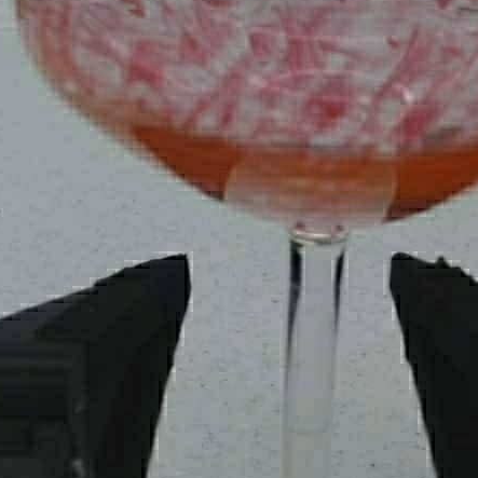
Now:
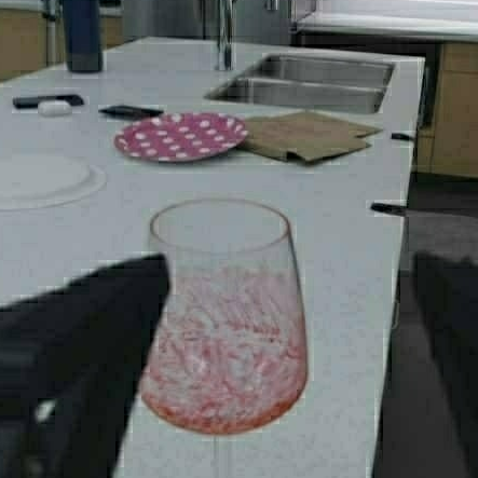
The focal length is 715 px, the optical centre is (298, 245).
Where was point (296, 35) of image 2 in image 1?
out of view
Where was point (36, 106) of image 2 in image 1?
out of view
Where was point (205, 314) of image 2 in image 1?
out of view
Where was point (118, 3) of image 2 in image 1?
out of view
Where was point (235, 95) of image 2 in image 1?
out of view
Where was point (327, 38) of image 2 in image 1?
out of view
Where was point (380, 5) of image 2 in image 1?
out of view
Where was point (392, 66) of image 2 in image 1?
out of view
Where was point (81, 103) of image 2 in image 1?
out of view
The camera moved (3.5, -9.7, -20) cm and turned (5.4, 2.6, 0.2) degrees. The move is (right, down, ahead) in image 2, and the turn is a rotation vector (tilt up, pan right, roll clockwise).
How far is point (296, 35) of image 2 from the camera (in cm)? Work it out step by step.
Same point in image 1: out of view, so can't triangulate
Depth by eye: about 345.6 cm
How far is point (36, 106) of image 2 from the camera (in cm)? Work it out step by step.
Same point in image 1: out of view, so can't triangulate
Depth by eye: about 134.3 cm
